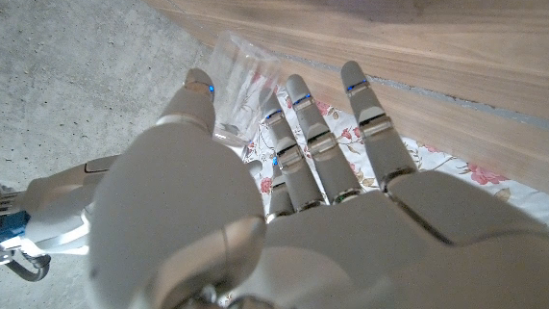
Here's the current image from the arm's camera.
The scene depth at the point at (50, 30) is 48.4 centimeters.
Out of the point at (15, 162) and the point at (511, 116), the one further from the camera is the point at (15, 162).
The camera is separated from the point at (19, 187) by 56.2 centimeters.
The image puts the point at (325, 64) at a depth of 32.3 centimeters.
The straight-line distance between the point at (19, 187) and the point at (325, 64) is 83.9 centimeters.
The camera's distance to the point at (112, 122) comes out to 65.7 centimeters.
